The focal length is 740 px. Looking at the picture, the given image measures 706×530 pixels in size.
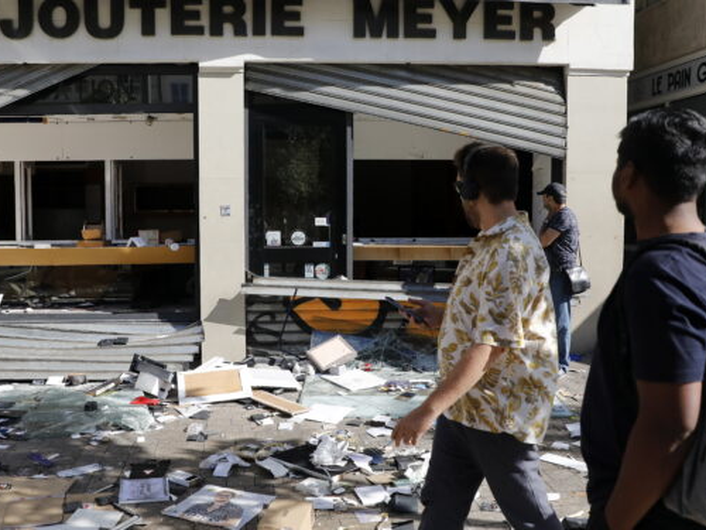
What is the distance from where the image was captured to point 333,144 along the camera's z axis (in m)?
8.84

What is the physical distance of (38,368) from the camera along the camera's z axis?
25.6ft

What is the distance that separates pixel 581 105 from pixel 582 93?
0.13 meters

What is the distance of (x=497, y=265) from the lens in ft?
9.51

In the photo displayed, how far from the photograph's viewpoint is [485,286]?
2.90m

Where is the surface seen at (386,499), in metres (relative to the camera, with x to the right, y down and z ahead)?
(0.20, 1.46, 4.66)

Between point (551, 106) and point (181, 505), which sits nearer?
point (181, 505)

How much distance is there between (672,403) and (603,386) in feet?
0.85

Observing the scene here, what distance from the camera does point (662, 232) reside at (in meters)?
1.94

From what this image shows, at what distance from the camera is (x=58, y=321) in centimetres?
864

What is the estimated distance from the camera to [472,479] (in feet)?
10.1

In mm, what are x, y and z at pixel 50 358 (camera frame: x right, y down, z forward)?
(-3338, 1030, 7906)

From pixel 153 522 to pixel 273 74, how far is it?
18.3ft

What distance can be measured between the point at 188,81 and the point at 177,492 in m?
5.48

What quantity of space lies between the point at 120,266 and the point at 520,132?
562 centimetres

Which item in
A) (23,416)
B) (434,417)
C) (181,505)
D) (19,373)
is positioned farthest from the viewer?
(19,373)

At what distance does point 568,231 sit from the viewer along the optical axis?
7752mm

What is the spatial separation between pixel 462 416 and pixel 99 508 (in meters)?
2.61

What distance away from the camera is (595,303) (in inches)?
361

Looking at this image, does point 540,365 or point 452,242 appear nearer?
point 540,365

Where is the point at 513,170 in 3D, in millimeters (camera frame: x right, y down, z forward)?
(647, -385, 3086)

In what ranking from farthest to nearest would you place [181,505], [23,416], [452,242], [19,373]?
[452,242], [19,373], [23,416], [181,505]

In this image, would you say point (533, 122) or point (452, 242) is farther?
point (452, 242)
